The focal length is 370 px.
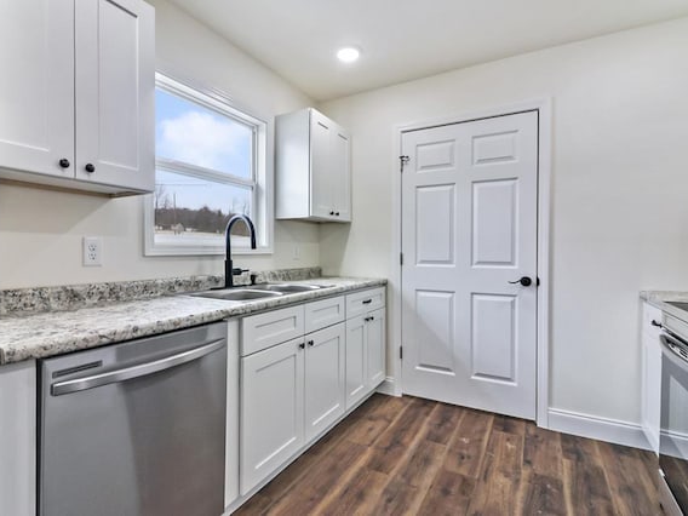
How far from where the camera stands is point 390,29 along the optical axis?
229 cm

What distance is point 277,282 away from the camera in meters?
2.67

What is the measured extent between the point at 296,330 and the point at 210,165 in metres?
1.21

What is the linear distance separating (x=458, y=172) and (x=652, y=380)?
1691 millimetres

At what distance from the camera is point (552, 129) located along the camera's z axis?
98.6 inches

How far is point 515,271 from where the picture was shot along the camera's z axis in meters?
2.62

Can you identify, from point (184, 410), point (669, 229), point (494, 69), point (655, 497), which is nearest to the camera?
point (184, 410)

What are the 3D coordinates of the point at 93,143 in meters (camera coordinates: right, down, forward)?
(-0.94, -0.43, 1.36)

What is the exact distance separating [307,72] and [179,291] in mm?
1873

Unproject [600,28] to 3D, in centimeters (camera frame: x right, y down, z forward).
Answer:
(154, -138, 231)

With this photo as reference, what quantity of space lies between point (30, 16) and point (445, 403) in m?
3.09

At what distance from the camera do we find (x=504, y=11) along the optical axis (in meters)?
2.13

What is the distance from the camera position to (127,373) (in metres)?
1.12

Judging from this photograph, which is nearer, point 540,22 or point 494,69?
point 540,22

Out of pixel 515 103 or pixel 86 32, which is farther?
pixel 515 103

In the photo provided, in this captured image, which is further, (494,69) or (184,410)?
(494,69)

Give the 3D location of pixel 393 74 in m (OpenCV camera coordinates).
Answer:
(0.37, -1.40, 2.86)

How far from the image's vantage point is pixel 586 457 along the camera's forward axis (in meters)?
2.16

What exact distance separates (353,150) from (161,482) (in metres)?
2.67

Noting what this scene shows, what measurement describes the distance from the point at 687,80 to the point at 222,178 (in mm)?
2810

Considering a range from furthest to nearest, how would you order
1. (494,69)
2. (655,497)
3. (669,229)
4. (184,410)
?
(494,69) → (669,229) → (655,497) → (184,410)

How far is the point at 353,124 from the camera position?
10.5 feet

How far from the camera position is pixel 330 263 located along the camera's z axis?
3304 millimetres
